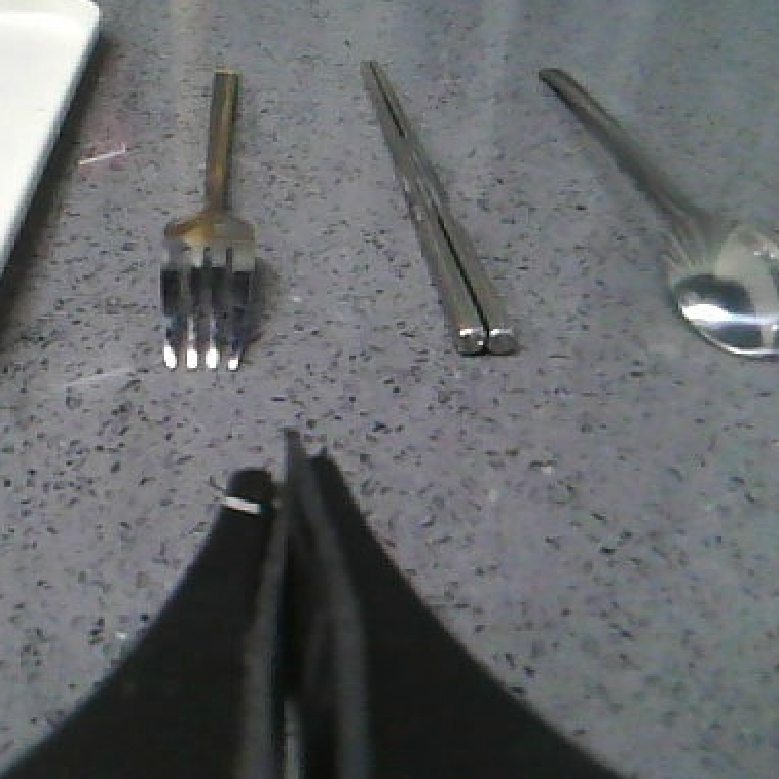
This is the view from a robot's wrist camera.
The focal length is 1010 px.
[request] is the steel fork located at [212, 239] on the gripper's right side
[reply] no
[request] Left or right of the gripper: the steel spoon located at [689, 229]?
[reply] right
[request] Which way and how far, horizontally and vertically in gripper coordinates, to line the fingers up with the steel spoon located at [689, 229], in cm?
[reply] 11.7 cm right / 2.3 cm down
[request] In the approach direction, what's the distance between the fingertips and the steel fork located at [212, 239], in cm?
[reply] 15.6 cm
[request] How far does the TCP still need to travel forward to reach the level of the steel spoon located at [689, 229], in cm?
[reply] 18.4 cm
